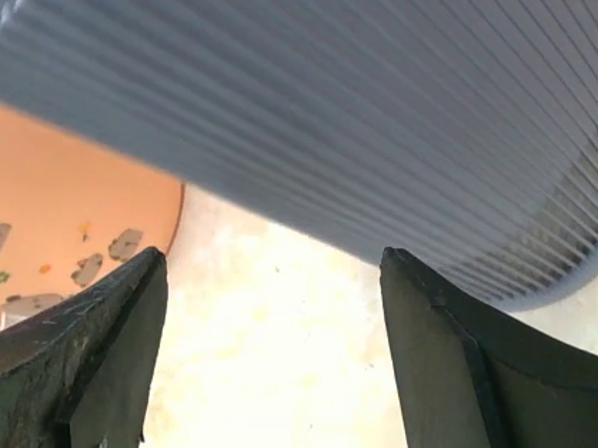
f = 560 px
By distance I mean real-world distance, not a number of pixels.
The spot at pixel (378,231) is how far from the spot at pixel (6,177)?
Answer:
I'd say 28.1 cm.
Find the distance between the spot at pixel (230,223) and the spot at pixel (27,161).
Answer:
The distance is about 16.5 cm.
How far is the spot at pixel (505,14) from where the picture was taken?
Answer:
Roughly 15.6 cm.
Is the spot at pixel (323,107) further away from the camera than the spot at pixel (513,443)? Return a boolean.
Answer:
true
